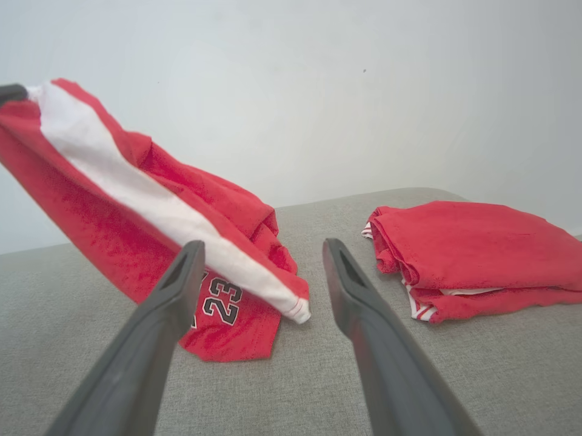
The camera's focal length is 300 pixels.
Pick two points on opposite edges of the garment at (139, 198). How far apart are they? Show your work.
True size: about 26.1 cm
Endpoints: (28, 100), (278, 322)
Size in the image = sqrt((278 - 28)^2 + (322 - 100)^2) = 334 px
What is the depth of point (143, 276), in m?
0.240
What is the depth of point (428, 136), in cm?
63.6
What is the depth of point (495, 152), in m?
0.657
